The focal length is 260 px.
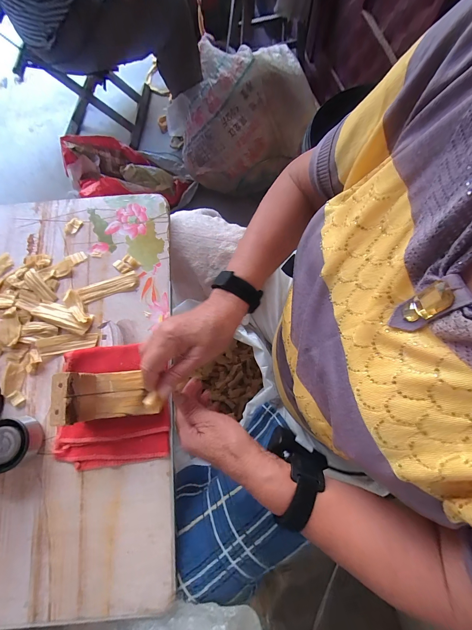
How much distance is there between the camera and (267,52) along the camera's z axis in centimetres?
81.0

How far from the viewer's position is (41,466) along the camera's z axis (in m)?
0.368

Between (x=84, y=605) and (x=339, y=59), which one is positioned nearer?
(x=84, y=605)

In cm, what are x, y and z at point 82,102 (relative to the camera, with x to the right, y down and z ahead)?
(-63.3, -87.3, 109.1)

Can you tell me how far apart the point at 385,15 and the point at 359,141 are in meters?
0.914

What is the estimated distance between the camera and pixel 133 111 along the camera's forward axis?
4.161 feet

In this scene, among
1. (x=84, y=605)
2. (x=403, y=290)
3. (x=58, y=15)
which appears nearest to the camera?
(x=403, y=290)

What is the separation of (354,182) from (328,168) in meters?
0.043

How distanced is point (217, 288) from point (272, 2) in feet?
5.502

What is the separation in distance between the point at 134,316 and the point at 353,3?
4.103 ft

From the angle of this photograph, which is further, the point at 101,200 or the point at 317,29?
the point at 317,29

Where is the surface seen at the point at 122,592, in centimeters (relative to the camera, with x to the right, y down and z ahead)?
(-14.3, 34.9, 33.4)

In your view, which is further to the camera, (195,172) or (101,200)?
(195,172)

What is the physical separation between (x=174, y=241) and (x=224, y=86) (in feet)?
2.172

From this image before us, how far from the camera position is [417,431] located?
0.179 m

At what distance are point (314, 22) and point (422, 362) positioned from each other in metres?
1.459

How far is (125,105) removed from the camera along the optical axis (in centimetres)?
120.1

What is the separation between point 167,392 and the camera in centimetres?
27.8

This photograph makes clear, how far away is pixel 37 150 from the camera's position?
1.161 metres

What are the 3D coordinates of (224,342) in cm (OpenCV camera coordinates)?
(-1.2, 3.0, 29.0)

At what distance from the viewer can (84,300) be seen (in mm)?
423

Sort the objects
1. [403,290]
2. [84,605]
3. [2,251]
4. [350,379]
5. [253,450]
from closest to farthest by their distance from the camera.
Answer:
[403,290] → [350,379] → [253,450] → [84,605] → [2,251]

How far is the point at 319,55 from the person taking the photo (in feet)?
3.573
